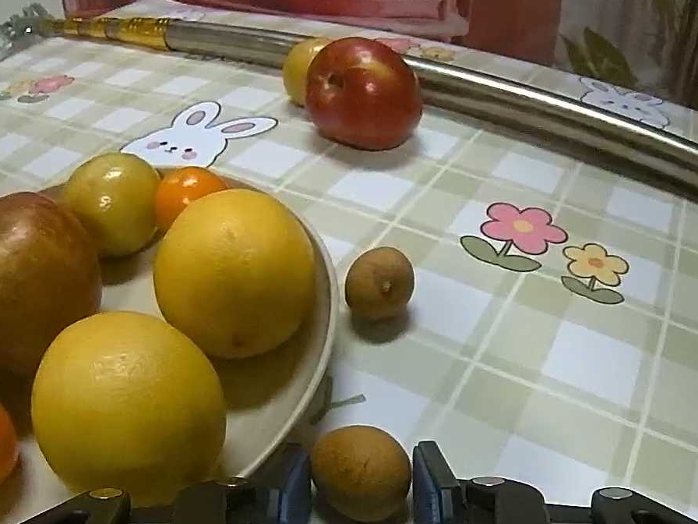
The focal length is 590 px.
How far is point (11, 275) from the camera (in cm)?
16.6
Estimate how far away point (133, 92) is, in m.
0.420
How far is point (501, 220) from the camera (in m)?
0.288
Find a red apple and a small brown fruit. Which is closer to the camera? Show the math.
Red apple: pixel (364, 99), depth ≈ 30.1 cm
Small brown fruit: pixel (359, 469), depth ≈ 14.0 cm
Comparison: 14.0 < 30.1
Closer: small brown fruit
